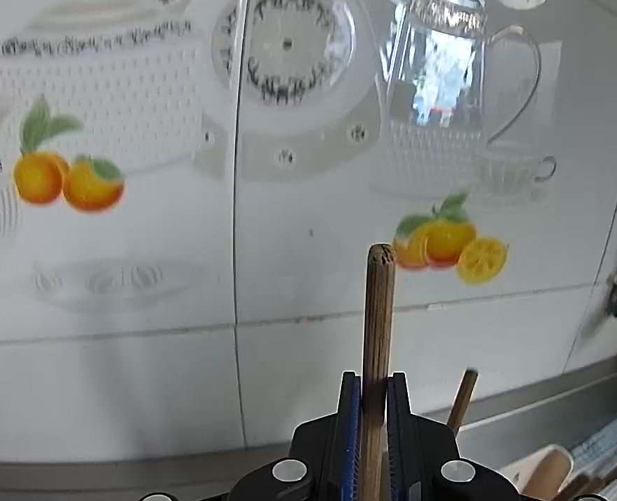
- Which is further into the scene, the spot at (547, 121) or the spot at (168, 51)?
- The spot at (547, 121).
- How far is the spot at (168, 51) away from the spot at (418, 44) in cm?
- 13.7 centimetres.
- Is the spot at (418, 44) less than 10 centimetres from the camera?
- No.
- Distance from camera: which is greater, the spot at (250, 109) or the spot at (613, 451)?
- The spot at (613, 451).
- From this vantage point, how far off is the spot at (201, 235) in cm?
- 23.5 centimetres.
